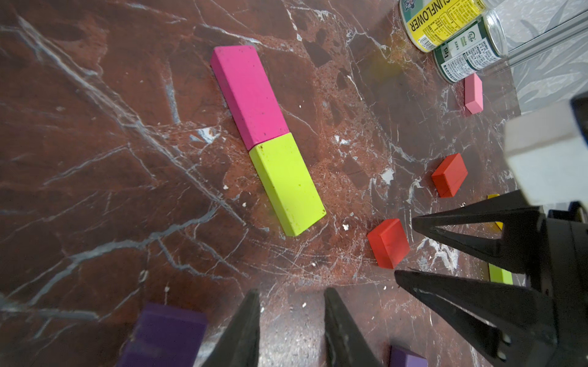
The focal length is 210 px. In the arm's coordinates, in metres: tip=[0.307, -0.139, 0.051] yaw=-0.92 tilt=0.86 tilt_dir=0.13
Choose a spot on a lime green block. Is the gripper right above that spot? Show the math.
Lime green block: pixel (288, 185)
Where the gripper would land: (260, 283)
Error right in the picture ≈ 0.011 m
Error up in the picture ≈ 0.057 m
Picture right, in the arm's axes = (cos(yaw), sin(yaw)) = (cos(-0.92), sin(-0.92)) = (0.606, -0.796)
Picture up, in the arm's axes = (-sin(yaw), cos(yaw)) = (0.796, 0.606)
Move = error right * picture right + error up * picture up = 0.011 * (0.606, -0.796) + 0.057 * (0.796, 0.606) = (0.052, 0.026) m
Goal = tip + move = (0.307, -0.139) + (0.052, 0.026) = (0.359, -0.113) m
Length of the move = sqrt(0.052^2 + 0.026^2) = 0.058 m
Lined up (within 0.02 m)? 0.058 >= 0.02, so no
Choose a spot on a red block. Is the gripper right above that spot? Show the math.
Red block: pixel (389, 242)
Where the gripper would land: (260, 283)
Error right in the picture ≈ 0.108 m
Error up in the picture ≈ 0.022 m
Picture right, in the arm's axes = (cos(yaw), sin(yaw)) = (cos(-0.92), sin(-0.92)) = (0.606, -0.796)
Picture up, in the arm's axes = (-sin(yaw), cos(yaw)) = (0.796, 0.606)
Move = error right * picture right + error up * picture up = 0.108 * (0.606, -0.796) + 0.022 * (0.796, 0.606) = (0.083, -0.073) m
Goal = tip + move = (0.307, -0.139) + (0.083, -0.073) = (0.390, -0.212) m
Length of the move = sqrt(0.083^2 + (-0.073)^2) = 0.111 m
Lined up (within 0.02 m)? 0.111 >= 0.02, so no
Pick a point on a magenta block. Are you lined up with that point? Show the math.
Magenta block: pixel (235, 63)
Where the gripper would land: (260, 283)
Error right in the picture ≈ -0.028 m
Error up in the picture ≈ 0.126 m
Picture right, in the arm's axes = (cos(yaw), sin(yaw)) = (cos(-0.92), sin(-0.92)) = (0.606, -0.796)
Picture up, in the arm's axes = (-sin(yaw), cos(yaw)) = (0.796, 0.606)
Move = error right * picture right + error up * picture up = -0.028 * (0.606, -0.796) + 0.126 * (0.796, 0.606) = (0.083, 0.099) m
Goal = tip + move = (0.307, -0.139) + (0.083, 0.099) = (0.390, -0.040) m
Length of the move = sqrt(0.083^2 + 0.099^2) = 0.129 m
Lined up (within 0.02 m)? 0.129 >= 0.02, so no
